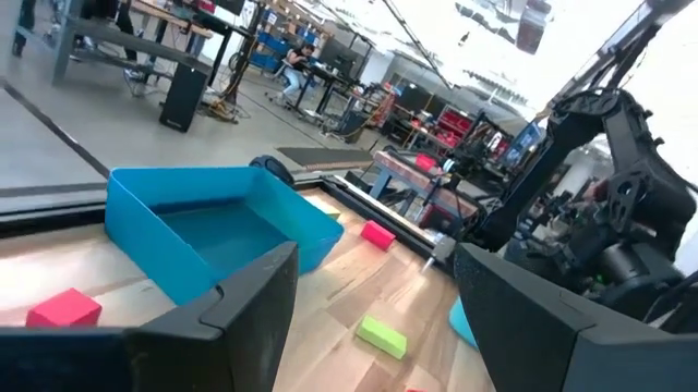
In this wrist-cam shot, should you move up or down to point straight at the yellow-green block at (x=381, y=334)? Answer: down
Robot, how far are your fingertips from the blue tray at (x=207, y=235), in inches? Answer: approximately 15.8 inches
Please tell me the depth of the yellow-green block at (x=381, y=334) as seen from the camera. Give it in inches. Answer: approximately 16.8 inches
